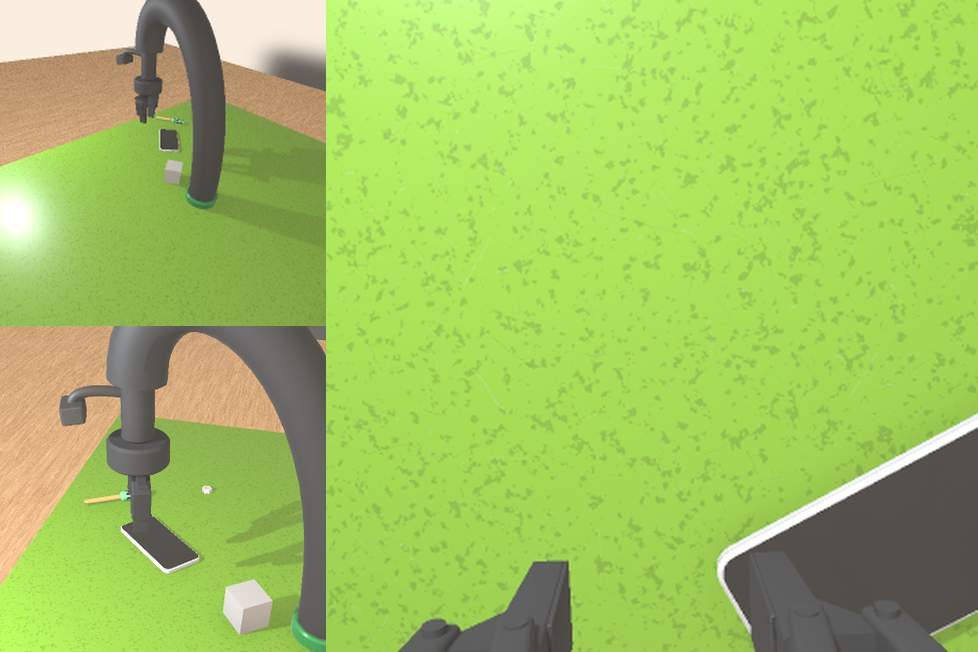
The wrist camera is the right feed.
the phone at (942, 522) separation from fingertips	157 millimetres
